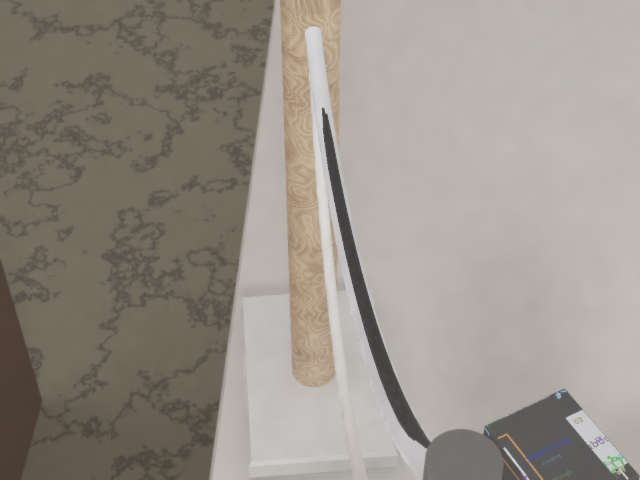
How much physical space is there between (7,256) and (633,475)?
1.49 metres

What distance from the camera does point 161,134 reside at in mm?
1983

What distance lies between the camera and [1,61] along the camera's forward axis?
2136 millimetres

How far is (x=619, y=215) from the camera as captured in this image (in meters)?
0.79

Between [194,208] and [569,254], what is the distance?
1151 mm

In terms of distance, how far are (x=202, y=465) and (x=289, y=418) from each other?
88.6 centimetres

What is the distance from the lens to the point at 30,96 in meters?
2.06

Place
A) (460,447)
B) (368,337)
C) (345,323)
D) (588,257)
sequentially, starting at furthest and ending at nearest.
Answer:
(588,257)
(345,323)
(368,337)
(460,447)

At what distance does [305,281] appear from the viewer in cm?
60.0

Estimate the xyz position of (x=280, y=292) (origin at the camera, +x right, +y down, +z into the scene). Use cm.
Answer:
(-2.6, 3.4, 74.0)

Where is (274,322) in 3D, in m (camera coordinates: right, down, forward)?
(-0.028, 0.051, 0.700)

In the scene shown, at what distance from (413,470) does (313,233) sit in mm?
357

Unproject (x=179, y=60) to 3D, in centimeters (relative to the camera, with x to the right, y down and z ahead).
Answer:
(-26.6, -34.0, 213.7)

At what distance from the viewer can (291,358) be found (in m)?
0.68

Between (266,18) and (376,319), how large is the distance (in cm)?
196.3

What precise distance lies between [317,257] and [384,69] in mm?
359

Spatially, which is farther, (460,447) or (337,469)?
(337,469)

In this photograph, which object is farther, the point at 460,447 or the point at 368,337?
the point at 368,337

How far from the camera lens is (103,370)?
1614mm

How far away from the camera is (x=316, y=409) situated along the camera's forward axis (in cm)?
65.3

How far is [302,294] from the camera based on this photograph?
609mm

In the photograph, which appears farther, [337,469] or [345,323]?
[345,323]

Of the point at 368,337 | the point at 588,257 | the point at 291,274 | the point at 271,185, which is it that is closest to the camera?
the point at 368,337
